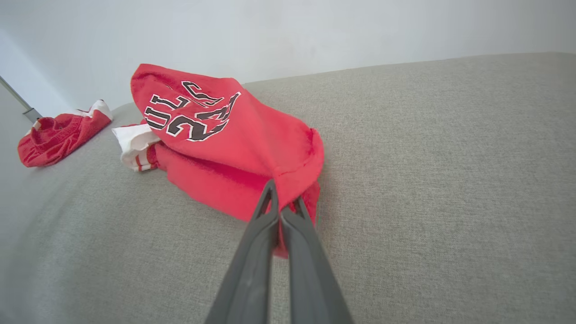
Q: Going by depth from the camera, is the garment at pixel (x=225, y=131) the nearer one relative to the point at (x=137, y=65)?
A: Yes
